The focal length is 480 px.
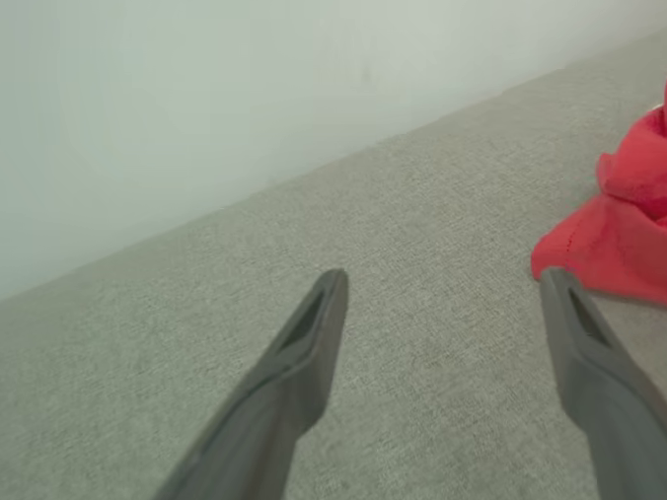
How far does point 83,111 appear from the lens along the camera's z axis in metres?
0.409

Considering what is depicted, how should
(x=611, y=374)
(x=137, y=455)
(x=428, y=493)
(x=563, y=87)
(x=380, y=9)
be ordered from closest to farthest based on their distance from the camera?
(x=611, y=374), (x=428, y=493), (x=137, y=455), (x=563, y=87), (x=380, y=9)

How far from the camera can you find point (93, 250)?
45.9 cm

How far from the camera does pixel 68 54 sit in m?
0.389

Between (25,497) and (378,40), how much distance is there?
0.430 metres

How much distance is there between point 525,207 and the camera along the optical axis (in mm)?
255

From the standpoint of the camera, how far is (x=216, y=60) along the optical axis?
42.6cm

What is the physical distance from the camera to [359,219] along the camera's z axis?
0.287 m

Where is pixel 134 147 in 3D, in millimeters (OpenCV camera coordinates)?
(-160, -84, 434)

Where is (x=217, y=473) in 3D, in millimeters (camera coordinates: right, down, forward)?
(-16, 31, 68)

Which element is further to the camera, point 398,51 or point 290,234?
point 398,51

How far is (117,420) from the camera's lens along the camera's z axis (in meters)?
0.217

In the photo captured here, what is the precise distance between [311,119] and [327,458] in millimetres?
365

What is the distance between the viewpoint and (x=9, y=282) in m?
0.444

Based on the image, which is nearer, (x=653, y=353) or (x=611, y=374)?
(x=611, y=374)

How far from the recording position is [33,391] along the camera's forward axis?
24.7cm

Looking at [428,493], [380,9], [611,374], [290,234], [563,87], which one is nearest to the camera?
[611,374]

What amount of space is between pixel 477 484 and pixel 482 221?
0.145 m

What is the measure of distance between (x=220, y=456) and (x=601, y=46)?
2.236ft

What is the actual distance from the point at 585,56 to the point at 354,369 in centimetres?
56.6

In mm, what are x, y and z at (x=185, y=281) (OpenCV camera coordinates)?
(-79, 18, 283)

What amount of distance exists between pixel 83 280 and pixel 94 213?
0.144 metres

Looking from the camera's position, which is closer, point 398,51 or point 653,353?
point 653,353
